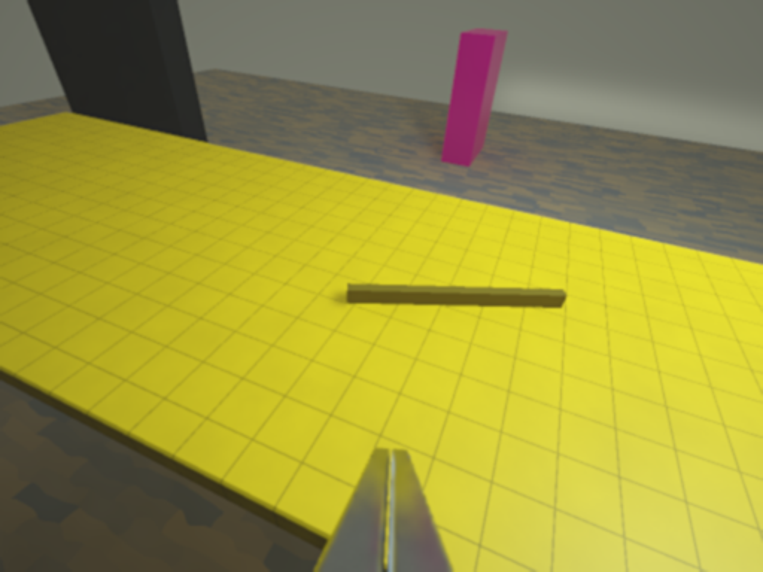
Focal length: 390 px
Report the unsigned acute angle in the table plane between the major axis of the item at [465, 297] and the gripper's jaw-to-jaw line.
5 deg

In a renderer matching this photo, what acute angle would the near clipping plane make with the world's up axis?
38 deg

